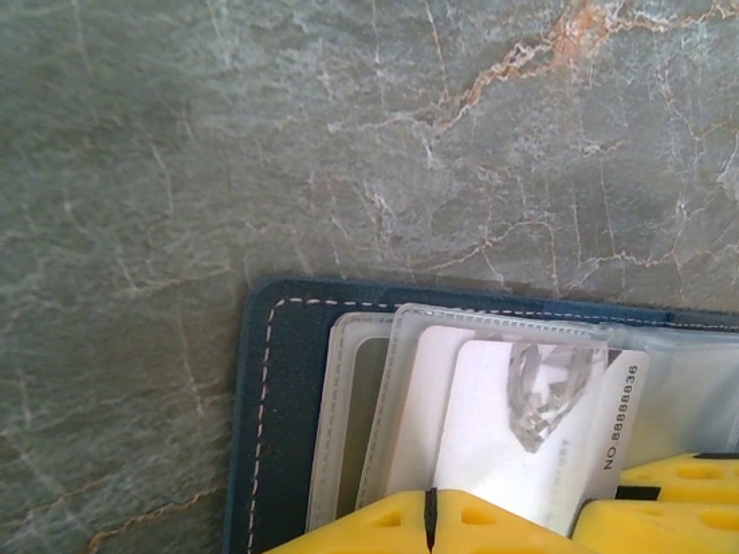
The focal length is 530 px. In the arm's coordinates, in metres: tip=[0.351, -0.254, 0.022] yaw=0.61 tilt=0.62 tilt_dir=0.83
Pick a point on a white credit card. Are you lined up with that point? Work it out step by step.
White credit card: at (537, 416)
Spot straight below the gripper: (398, 489)
Gap right in the picture ~ 0.028 m
Gap up in the picture ~ 0.010 m
Picture right, in the arm's axes = (cos(yaw), sin(yaw)) = (cos(0.61), sin(0.61)) = (0.820, 0.573)
Picture up, in the arm's axes = (-sin(yaw), cos(yaw)) = (-0.573, 0.820)
Move = gap right * picture right + gap up * picture up = 0.028 * (0.820, 0.573) + 0.010 * (-0.573, 0.820) = (0.017, 0.024) m
Target = tip + move = (0.351, -0.254) + (0.017, 0.024) = (0.368, -0.230) m
Distance to move = sqrt(0.017**2 + 0.024**2) = 0.029 m
Lined up (within 0.02 m)? 0.029 >= 0.02, so no
